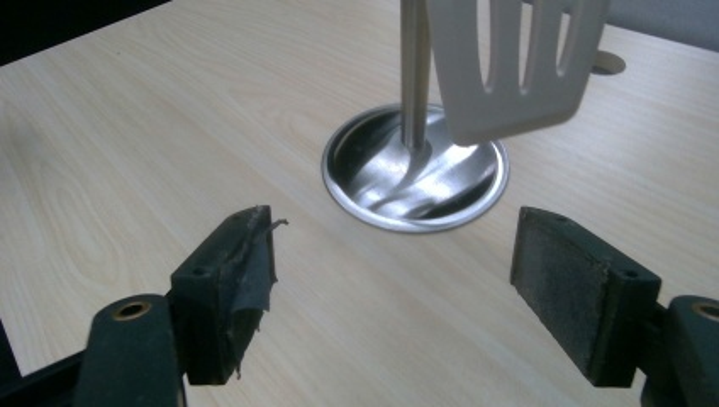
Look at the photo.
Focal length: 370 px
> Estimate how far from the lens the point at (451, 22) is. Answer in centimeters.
about 13.8cm
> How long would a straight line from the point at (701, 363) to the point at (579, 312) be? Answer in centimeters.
about 2.4cm
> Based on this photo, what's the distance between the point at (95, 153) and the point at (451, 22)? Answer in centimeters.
about 33.7cm
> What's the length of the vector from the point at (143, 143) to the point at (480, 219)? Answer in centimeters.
about 30.1cm
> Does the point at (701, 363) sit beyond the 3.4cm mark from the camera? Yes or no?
yes
